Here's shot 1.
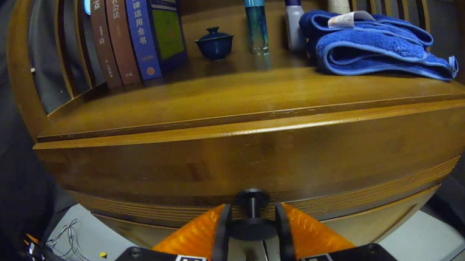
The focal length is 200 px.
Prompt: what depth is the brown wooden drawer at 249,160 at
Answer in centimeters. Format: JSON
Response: {"value_cm": 12.0}

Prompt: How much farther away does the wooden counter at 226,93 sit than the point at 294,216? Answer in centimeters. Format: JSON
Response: {"value_cm": 5.0}

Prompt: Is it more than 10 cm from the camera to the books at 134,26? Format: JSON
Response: {"value": true}

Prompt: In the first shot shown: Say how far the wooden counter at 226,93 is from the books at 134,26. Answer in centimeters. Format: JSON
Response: {"value_cm": 24.1}

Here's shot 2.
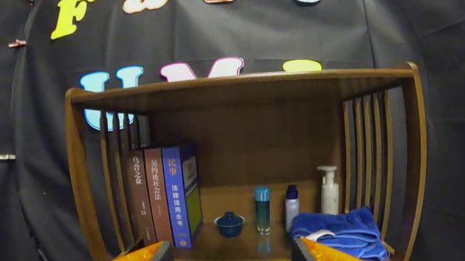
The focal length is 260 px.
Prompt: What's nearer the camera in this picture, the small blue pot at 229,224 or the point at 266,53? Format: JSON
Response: {"value": "small blue pot at 229,224"}

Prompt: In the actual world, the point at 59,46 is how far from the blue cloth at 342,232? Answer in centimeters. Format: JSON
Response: {"value_cm": 148.2}

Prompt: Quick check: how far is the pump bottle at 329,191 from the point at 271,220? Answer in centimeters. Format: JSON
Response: {"value_cm": 19.6}

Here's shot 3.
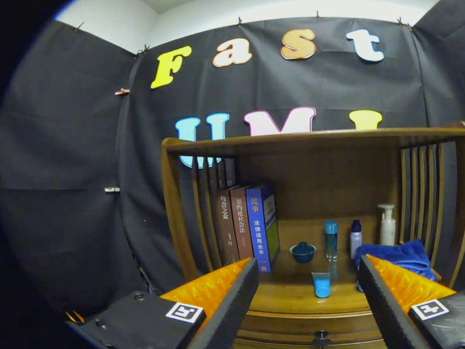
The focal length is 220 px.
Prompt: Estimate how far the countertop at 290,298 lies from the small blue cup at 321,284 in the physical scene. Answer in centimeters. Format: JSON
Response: {"value_cm": 8.2}

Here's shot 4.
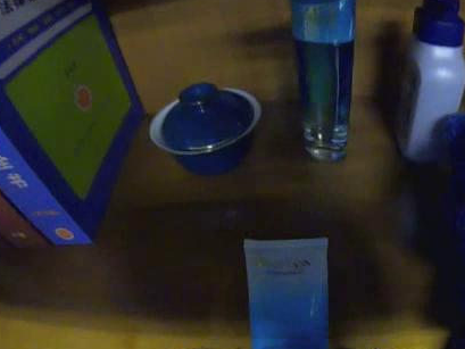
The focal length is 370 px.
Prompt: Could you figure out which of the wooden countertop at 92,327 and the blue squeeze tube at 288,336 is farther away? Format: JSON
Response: {"value": "wooden countertop"}

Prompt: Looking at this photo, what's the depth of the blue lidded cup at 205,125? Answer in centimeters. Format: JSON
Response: {"value_cm": 23.5}

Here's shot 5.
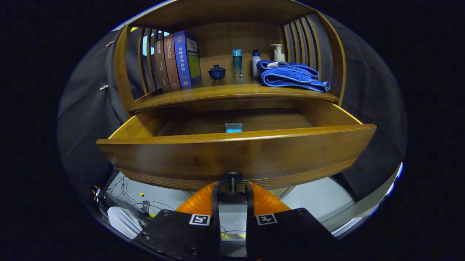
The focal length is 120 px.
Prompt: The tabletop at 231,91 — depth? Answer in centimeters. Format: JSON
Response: {"value_cm": 24.2}

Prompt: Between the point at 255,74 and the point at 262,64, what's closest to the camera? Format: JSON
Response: {"value": "point at 262,64"}

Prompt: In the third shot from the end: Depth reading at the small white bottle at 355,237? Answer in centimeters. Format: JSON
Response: {"value_cm": 48.4}

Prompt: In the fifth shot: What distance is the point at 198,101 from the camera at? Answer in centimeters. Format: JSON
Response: {"value_cm": 22.1}

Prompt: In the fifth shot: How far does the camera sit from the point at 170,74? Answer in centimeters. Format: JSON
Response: {"value_cm": 34.1}

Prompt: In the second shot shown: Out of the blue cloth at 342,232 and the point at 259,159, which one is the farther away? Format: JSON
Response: {"value": "point at 259,159"}

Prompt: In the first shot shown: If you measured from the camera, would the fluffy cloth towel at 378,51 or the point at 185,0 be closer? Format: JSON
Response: {"value": "fluffy cloth towel at 378,51"}

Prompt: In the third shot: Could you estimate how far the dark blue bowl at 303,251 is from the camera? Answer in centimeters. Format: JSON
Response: {"value_cm": 54.0}

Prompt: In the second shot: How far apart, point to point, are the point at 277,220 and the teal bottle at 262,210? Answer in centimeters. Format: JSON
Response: {"value_cm": 12.4}

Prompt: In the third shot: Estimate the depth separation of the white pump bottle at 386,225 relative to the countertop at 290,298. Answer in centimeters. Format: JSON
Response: {"value_cm": 7.1}

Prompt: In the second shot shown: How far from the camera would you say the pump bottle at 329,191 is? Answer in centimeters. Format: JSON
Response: {"value_cm": 56.4}

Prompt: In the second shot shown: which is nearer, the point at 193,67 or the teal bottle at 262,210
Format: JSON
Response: {"value": "teal bottle at 262,210"}

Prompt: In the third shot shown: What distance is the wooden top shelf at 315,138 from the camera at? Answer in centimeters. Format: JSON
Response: {"value_cm": 30.2}

